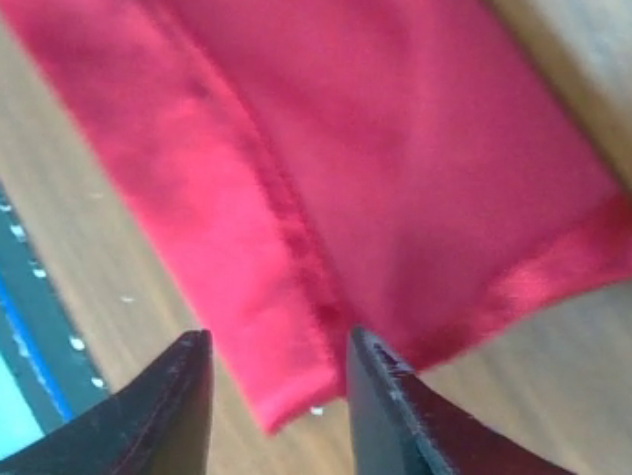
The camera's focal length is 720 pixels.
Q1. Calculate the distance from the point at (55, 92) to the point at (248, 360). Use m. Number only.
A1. 0.123

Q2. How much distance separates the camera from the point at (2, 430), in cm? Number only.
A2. 52.1

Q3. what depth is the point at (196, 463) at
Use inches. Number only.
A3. 4.5

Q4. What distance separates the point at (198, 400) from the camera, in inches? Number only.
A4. 4.6

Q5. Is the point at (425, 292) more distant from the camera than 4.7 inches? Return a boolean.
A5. True

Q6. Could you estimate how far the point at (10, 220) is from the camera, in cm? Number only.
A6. 37.3

